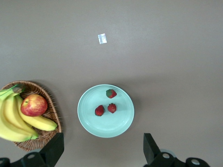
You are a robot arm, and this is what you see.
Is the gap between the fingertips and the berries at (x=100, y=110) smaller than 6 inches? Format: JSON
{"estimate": false}
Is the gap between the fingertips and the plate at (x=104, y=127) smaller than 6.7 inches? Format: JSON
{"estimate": false}
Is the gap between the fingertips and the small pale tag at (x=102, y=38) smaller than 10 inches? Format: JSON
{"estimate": false}
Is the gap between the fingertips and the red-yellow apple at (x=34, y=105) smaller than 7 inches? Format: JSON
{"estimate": false}
